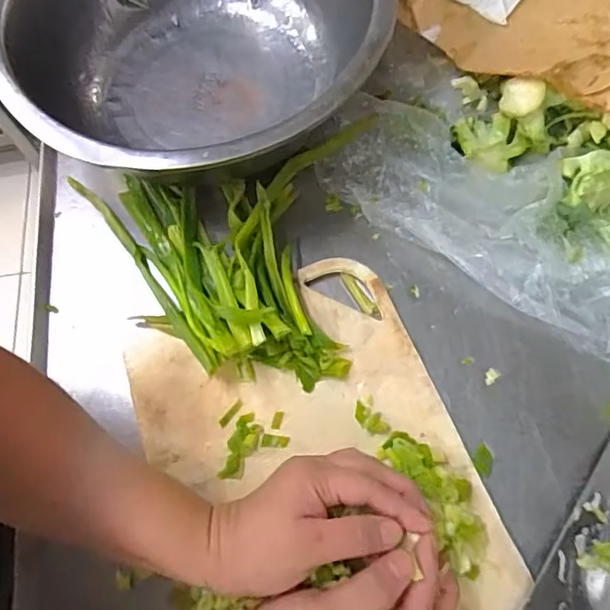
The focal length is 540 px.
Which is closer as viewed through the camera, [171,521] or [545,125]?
[171,521]

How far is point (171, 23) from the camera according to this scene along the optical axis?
58.1 cm

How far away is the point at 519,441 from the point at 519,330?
8.7cm

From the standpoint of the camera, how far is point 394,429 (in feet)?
1.44

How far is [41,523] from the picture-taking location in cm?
34.3

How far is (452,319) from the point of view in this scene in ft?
1.55

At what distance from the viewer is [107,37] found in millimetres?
544

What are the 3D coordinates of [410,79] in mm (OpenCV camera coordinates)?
(103, -221, 511)

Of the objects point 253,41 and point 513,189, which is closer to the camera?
point 513,189

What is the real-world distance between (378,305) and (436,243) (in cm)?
7.2

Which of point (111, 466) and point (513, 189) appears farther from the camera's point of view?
point (513, 189)

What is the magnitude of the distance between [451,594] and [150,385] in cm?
26.1

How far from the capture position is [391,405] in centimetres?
44.5

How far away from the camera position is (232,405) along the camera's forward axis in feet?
1.47

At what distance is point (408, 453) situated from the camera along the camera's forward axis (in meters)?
0.42

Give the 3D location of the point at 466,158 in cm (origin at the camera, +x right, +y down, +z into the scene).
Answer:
(14.0, -12.9, 46.6)

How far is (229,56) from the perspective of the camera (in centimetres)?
57.2

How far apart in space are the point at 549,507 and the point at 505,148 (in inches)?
11.15

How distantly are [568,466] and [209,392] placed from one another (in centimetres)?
28.0

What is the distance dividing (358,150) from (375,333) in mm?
176

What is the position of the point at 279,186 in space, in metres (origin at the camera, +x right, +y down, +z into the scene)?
(-0.025, -0.114, 0.502)

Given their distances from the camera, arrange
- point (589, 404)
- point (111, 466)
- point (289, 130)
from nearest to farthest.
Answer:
point (111, 466) < point (289, 130) < point (589, 404)

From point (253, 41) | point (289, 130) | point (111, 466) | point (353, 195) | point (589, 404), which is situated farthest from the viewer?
point (253, 41)
